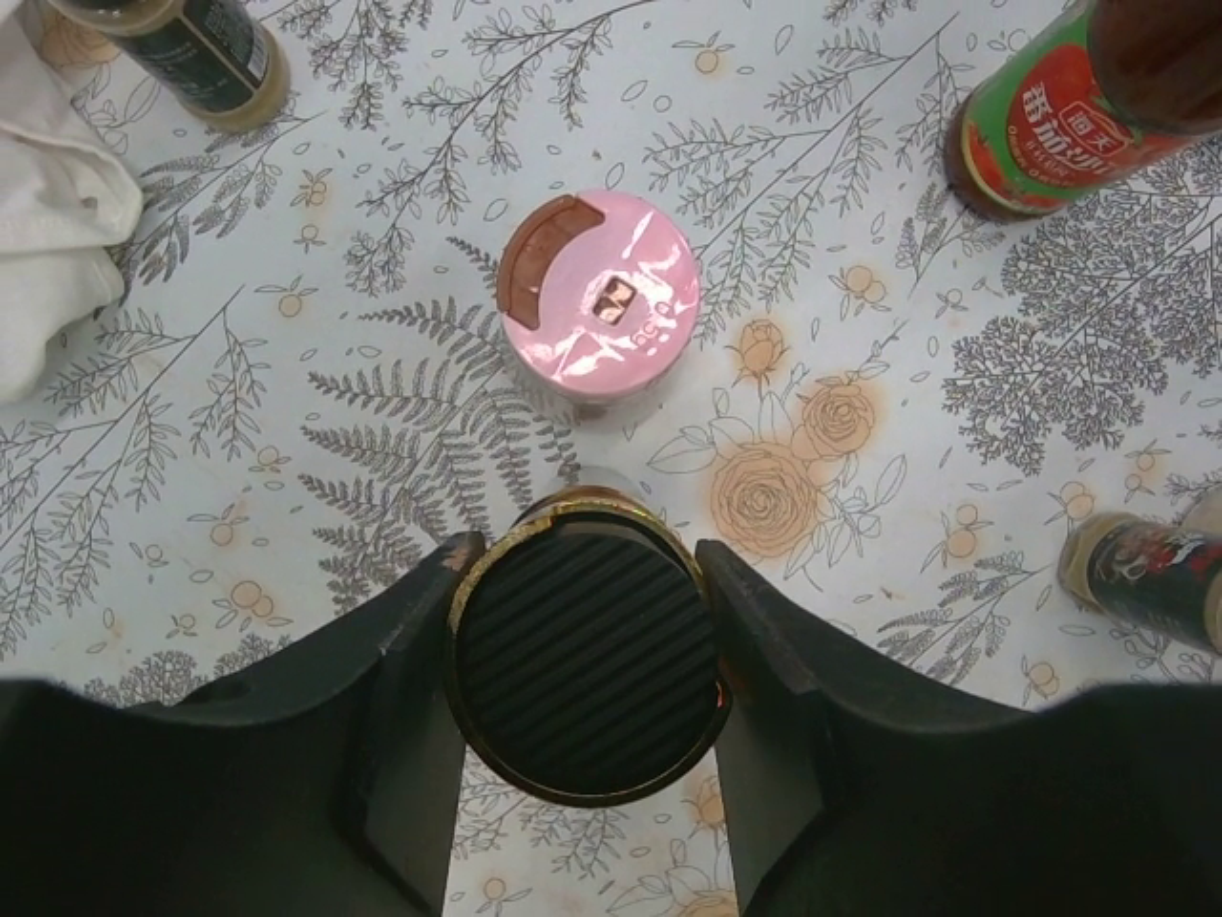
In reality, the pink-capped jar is 0.046 m wide.
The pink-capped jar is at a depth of 0.168 m.
